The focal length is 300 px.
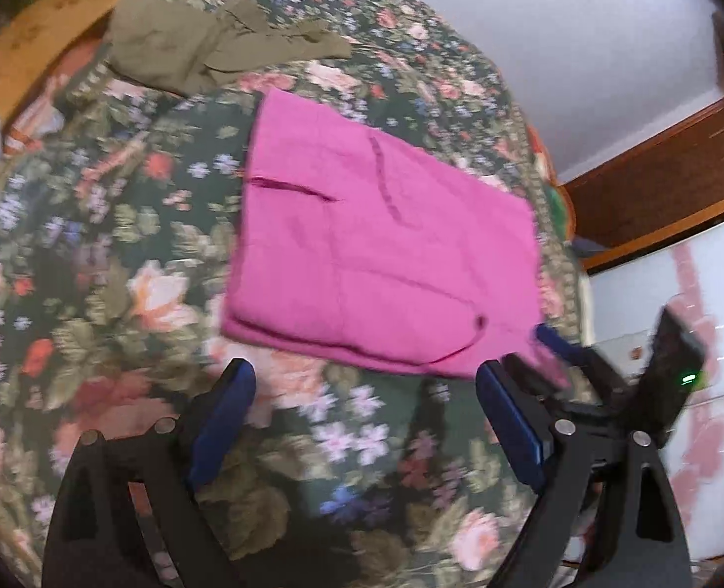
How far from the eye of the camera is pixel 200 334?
11.0cm

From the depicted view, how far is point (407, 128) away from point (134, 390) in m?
0.334

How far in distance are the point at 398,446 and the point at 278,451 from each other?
50mm

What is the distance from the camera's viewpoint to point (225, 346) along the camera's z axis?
0.363 feet

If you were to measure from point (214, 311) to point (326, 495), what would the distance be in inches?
3.44

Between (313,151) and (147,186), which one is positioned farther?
(313,151)

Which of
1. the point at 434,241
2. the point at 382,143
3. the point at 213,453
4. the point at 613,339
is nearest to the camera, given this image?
the point at 213,453

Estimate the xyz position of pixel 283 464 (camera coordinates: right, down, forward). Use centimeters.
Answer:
(-2.8, 6.1, 9.3)

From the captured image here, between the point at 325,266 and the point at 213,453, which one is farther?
the point at 325,266

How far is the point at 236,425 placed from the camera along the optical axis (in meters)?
0.086

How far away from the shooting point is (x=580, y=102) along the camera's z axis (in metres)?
1.235

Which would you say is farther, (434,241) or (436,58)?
(436,58)

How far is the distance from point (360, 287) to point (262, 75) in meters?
0.227

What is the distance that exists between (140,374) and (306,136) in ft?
0.568

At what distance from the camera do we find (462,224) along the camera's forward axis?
25.8cm

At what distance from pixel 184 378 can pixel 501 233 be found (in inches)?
12.36

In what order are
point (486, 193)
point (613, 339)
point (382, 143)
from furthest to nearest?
point (613, 339), point (486, 193), point (382, 143)

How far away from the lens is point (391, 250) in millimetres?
170

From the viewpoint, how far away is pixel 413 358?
0.455 ft

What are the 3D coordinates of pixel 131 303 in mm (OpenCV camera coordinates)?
(-101, 5, 105)

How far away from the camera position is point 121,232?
11.4 cm

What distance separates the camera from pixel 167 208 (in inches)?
5.28

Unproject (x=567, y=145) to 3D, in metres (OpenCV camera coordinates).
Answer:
(1.489, -1.058, 1.628)
